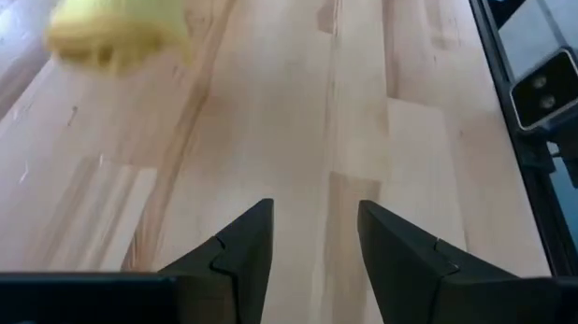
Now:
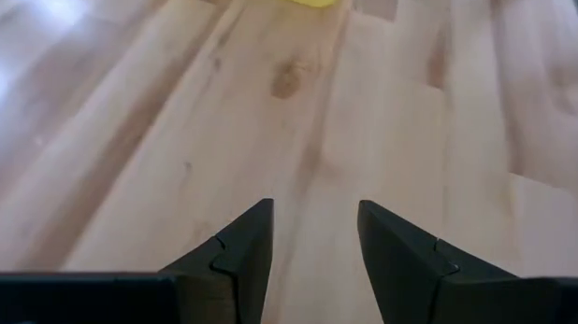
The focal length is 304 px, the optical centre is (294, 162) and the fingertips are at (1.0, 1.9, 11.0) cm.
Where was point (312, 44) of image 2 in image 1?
[207, 0]
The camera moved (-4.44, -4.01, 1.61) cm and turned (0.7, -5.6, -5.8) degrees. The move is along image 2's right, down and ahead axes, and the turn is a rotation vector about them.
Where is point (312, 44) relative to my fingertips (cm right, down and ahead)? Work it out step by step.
In image 1: (207, 0)
Lens distortion: small
Without the rotation = (207, 0) rotated by (-0.7, 5.6, 5.8) degrees = (255, 2)
Shift in x = 255 - 312 = -57 px
Pixels from centre = 255 - 294 = -39 px
Depth = (focal length * move right - pixels from centre * move ahead) / shift = (304 * (-4.44) - (-39) * 1.61) / (-57) = (-1349.76 - (-62.79)) / (-57) = -1286.97 / (-57) = 22.6 cm
Right of the camera = (x - centre x) * depth / focal length = (312 - 294) * 22.6 / 304 = 1.3 cm
Down from the camera = (y - centre y) * depth / focal length = (44 - 162) * 22.6 / 304 = -8.8 cm
Offset = (right, down, depth) - fingertips = (1.3, -8.8, 22.6) - (1.0, 1.9, 11.0) = (0.3, -10.7, 11.6) cm
Would closing now pinch that exact spot? no
